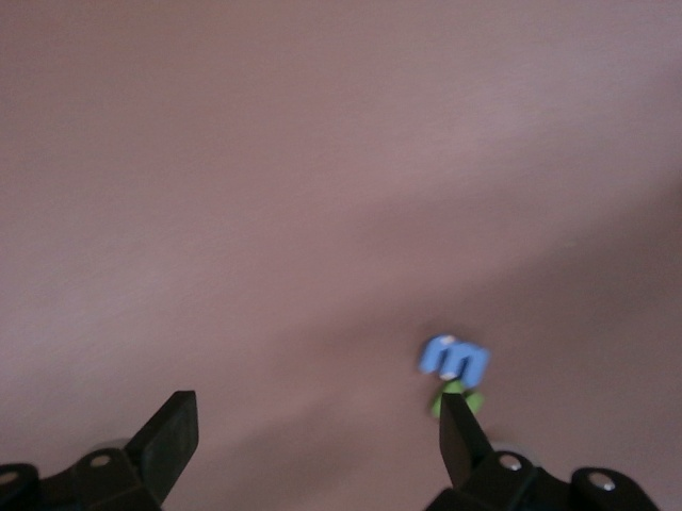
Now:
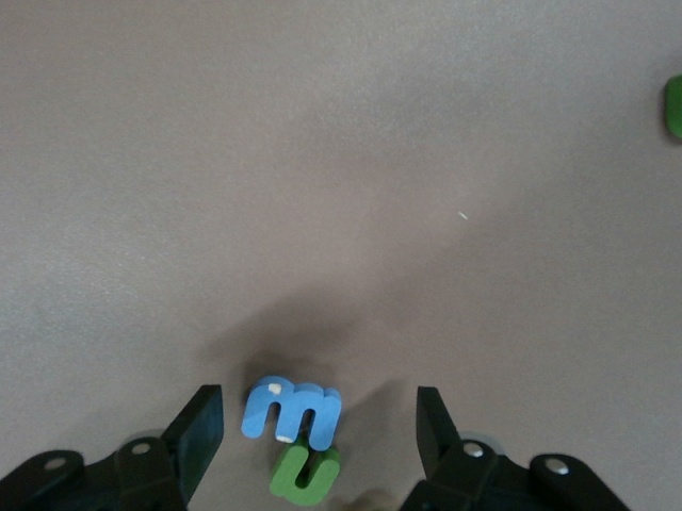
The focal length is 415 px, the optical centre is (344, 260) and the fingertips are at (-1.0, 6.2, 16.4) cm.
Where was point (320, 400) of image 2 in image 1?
[474, 352]
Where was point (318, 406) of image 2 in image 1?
[473, 355]
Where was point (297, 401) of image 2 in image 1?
[459, 351]
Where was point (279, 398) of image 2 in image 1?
[446, 348]
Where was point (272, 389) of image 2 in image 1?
[442, 341]
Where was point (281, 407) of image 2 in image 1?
[447, 354]
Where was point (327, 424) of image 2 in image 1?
[479, 367]
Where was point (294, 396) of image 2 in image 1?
[457, 347]
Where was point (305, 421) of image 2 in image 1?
[461, 366]
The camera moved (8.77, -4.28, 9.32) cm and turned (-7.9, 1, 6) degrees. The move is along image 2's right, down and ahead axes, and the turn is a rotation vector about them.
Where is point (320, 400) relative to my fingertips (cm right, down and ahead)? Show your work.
Same point in image 1: (474, 352)
Lens distortion: small
Corrected for the turn = (474, 352) rotated by (7.9, -1, -6) degrees = (470, 280)
Disparity in x = 470 - 320 = 150 px
Pixels from centre = 470 - 344 = 126 px
Depth = (focal length * move right - pixels from centre * move ahead) / disparity = (415 * 8.77 - 126 * 9.32) / 150 = (3639.55 - 1174.32) / 150 = 2465.23 / 150 = 16.4 cm
Right of the camera = (x - centre x) * depth / focal length = (320 - 344) * 16.4 / 415 = -0.9 cm
Down from the camera = (y - centre y) * depth / focal length = (400 - 260) * 16.4 / 415 = 5.5 cm
Offset = (right, down, depth) - fingertips = (-0.9, 5.5, 16.4) - (-1.0, 6.2, 16.4) = (0.1, -0.7, 0.0) cm
Between the fingers? yes
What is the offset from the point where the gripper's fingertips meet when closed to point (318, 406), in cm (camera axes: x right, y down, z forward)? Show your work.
Same point in image 1: (473, 355)
Lens distortion: small
Corrected for the turn = (473, 355) rotated by (7.9, -1, -6) degrees = (469, 283)
Disparity in x = 469 - 318 = 151 px
Pixels from centre = 469 - 344 = 125 px
Depth = (focal length * move right - pixels from centre * move ahead) / disparity = (415 * 8.77 - 125 * 9.32) / 151 = (3639.55 - 1165) / 151 = 2474.55 / 151 = 16.4 cm
Right of the camera = (x - centre x) * depth / focal length = (318 - 344) * 16.4 / 415 = -1.0 cm
Down from the camera = (y - centre y) * depth / focal length = (406 - 260) * 16.4 / 415 = 5.8 cm
Offset = (right, down, depth) - fingertips = (-1.0, 5.8, 16.4) - (-1.0, 6.2, 16.4) = (0.0, -0.4, 0.0) cm
Between the fingers? yes
